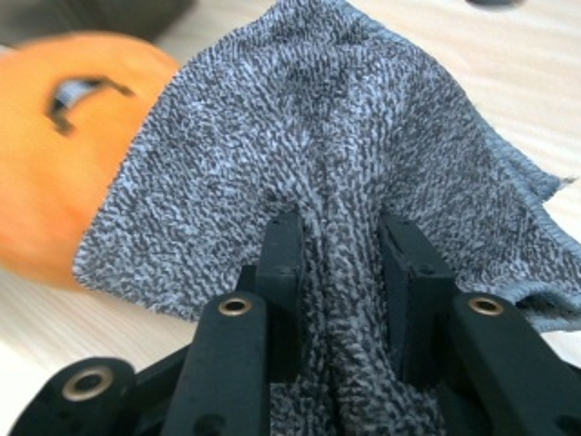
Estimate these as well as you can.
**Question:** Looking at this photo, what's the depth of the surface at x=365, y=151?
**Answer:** Approximately 9.8 centimeters

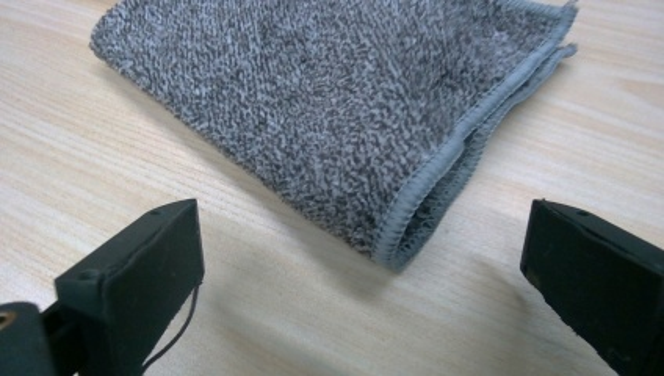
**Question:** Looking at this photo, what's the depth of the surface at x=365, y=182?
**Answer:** Approximately 8.9 centimeters

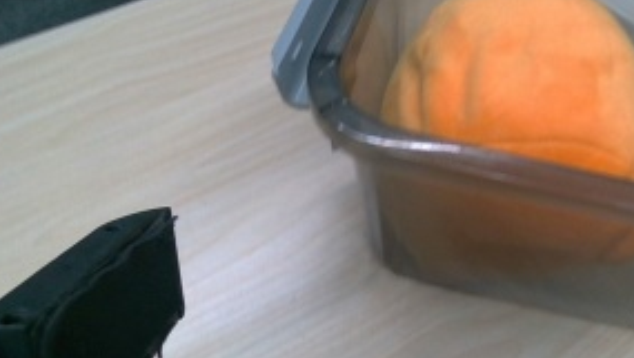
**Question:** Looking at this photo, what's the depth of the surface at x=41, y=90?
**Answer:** Approximately 35.6 centimeters

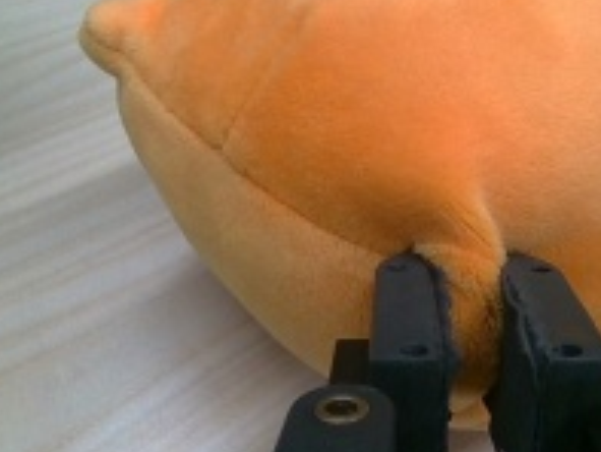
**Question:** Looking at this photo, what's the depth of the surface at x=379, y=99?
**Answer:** Approximately 9.1 centimeters

